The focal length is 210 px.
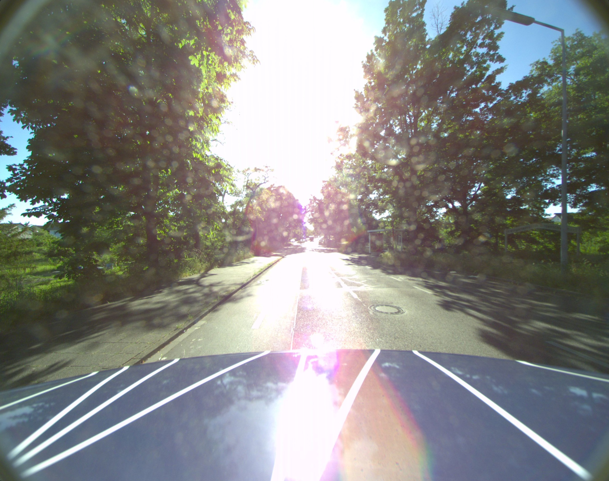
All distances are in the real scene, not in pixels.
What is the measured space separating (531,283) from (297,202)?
40.2 metres

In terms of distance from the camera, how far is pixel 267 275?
10621mm

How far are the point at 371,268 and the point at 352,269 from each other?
1.31 meters

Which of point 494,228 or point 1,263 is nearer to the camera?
point 1,263

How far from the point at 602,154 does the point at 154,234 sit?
61.4 feet

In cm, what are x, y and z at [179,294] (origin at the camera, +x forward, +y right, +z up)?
(662, -390, -158)

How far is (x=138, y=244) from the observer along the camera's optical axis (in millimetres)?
10054

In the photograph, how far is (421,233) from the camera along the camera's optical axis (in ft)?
97.1

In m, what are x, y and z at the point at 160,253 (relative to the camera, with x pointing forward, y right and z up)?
(11.21, -7.60, -0.54)

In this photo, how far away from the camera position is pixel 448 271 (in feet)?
33.8

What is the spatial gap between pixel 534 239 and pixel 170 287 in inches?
1223

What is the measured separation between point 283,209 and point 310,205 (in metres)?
7.86

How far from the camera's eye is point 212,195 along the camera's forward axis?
9.88 meters

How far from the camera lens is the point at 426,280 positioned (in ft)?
28.5

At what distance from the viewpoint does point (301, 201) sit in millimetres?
51810

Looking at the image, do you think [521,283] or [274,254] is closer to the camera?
[521,283]

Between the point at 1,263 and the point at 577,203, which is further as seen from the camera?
the point at 577,203

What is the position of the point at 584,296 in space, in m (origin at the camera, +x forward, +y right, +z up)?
(5.45, 7.10, -1.37)

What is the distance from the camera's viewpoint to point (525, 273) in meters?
7.41

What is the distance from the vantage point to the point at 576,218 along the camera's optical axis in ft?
51.1

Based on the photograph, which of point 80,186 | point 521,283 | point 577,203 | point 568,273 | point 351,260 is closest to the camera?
point 568,273

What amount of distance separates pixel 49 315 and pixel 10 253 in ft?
26.0

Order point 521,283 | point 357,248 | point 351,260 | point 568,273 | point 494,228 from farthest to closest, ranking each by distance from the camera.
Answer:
point 357,248
point 494,228
point 351,260
point 521,283
point 568,273
